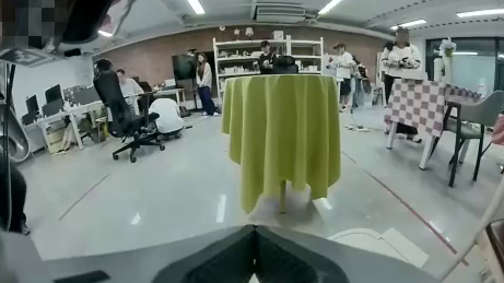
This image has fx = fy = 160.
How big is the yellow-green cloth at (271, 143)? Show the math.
Actual span ≈ 57.1 cm
Opposite edges: (227, 146), (340, 139)
Apparent span = √((340 − 227)² + (146 − 139)²) = 113 px
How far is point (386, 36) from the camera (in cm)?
418.6
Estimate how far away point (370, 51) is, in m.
4.504
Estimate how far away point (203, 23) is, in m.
4.087
